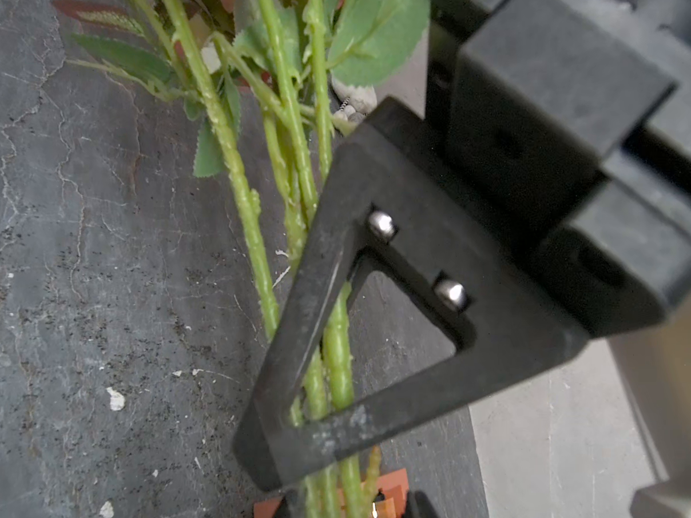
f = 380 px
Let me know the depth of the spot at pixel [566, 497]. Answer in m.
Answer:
0.493m or so.
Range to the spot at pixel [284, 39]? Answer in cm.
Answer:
Somewhere near 12.0cm.
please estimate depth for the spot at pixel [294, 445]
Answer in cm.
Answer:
8.8cm from the camera.
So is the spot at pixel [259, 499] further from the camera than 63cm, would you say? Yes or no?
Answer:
no
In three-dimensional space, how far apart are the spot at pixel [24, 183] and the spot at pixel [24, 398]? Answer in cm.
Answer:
Close to 10.9cm.
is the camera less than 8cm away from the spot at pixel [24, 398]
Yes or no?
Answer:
no
